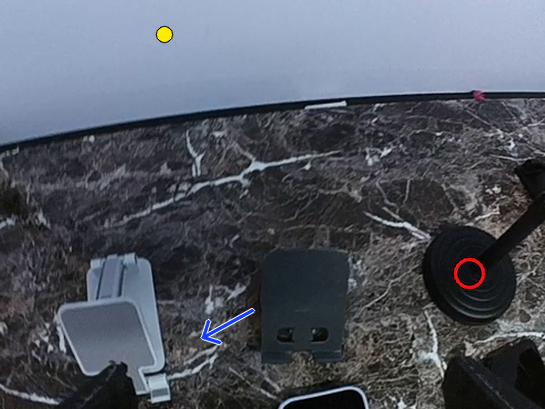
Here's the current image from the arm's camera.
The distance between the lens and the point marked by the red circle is 344 mm.
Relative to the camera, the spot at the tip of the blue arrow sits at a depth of 318 mm.
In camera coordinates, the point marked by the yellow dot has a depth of 387 mm.
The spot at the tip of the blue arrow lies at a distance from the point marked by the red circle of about 265 mm.
